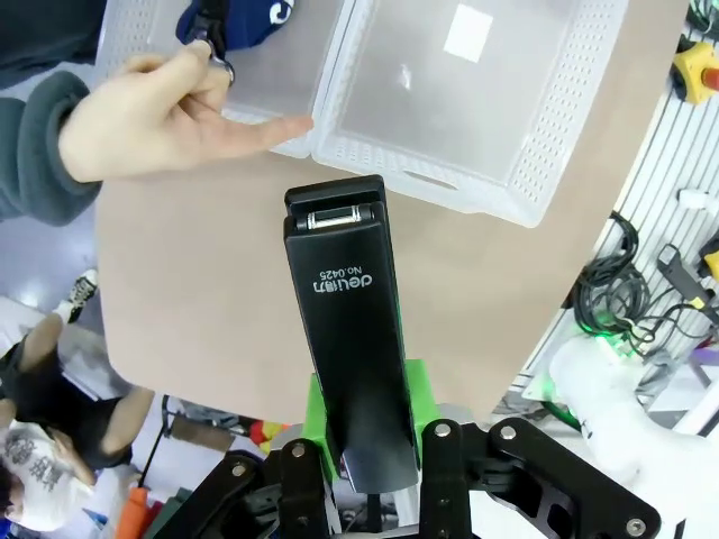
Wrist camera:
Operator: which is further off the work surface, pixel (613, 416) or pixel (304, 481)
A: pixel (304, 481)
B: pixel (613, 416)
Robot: A
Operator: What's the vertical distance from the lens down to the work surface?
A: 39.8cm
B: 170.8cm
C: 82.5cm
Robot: A
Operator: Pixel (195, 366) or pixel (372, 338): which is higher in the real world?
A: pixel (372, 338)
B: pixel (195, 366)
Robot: A
